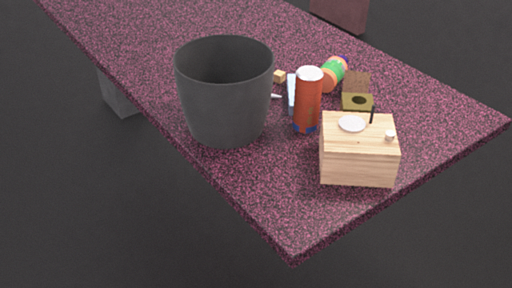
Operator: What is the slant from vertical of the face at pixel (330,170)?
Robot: 0°
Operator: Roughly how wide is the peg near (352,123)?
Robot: 4.9 centimetres
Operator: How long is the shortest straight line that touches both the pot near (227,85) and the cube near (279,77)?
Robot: 11.6 centimetres
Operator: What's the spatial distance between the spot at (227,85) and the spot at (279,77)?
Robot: 31.3 centimetres
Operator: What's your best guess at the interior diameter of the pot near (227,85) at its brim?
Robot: 18.6 centimetres
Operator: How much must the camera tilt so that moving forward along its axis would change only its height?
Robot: 51°
